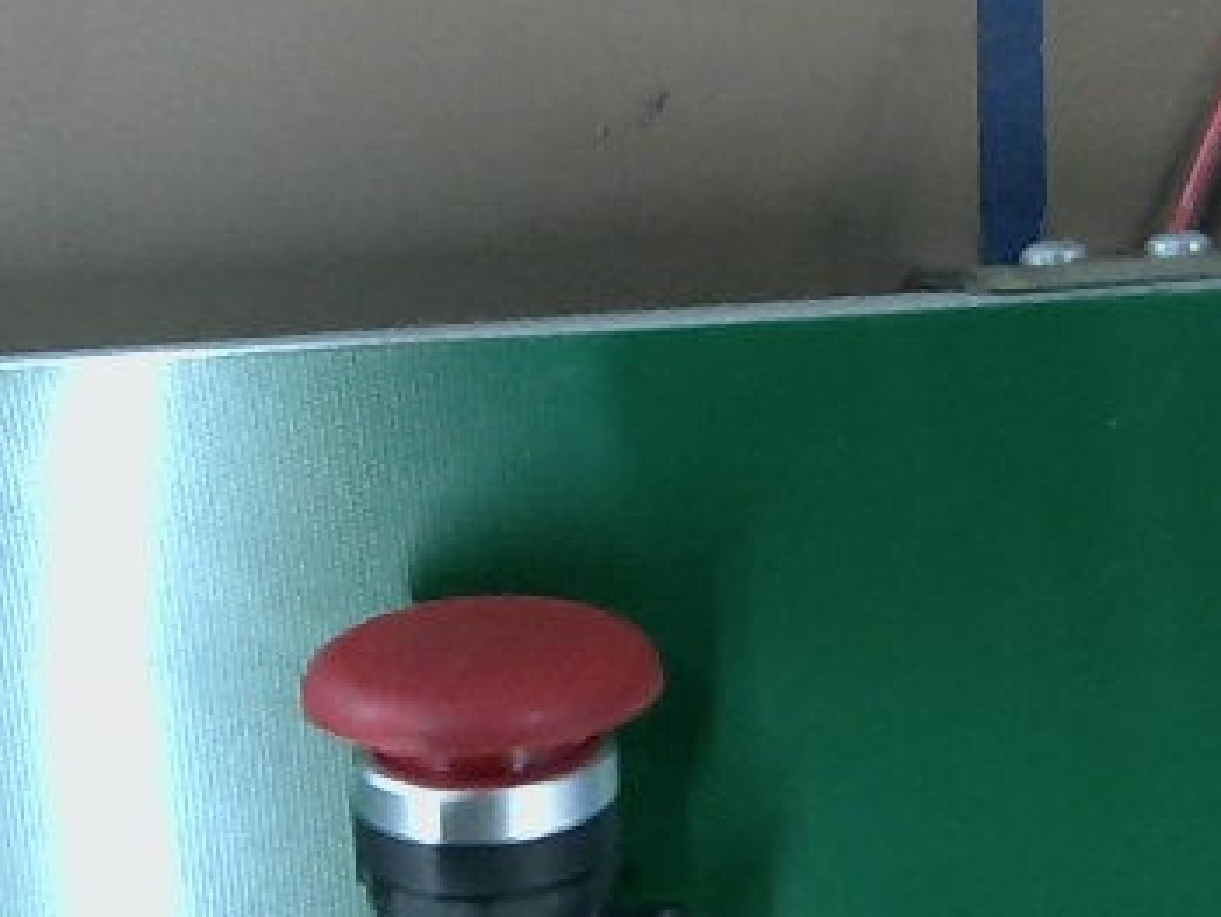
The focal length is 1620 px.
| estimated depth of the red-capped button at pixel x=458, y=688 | 6.8 inches |
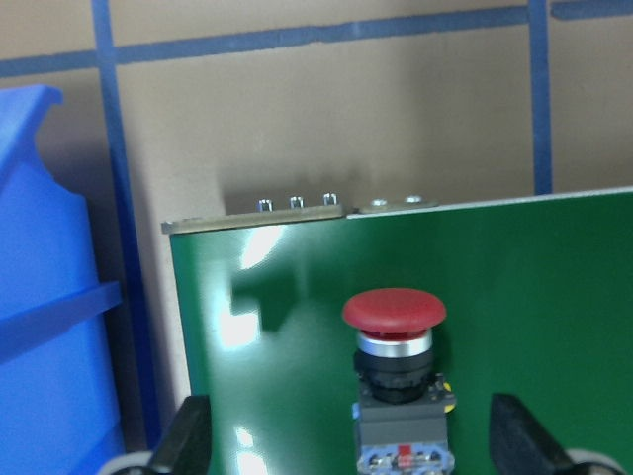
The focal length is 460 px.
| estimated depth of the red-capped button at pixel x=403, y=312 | 7.5 inches |
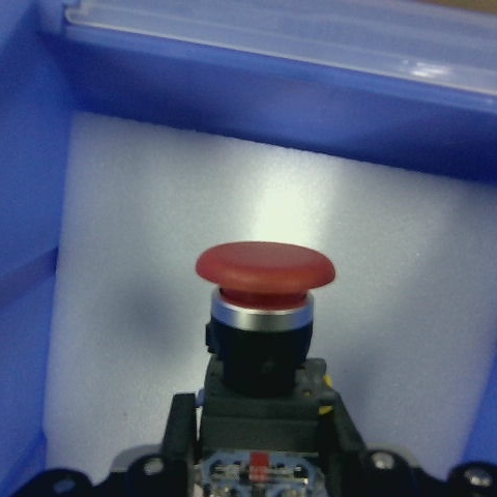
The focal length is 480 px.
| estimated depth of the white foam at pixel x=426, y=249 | 7.2 inches |
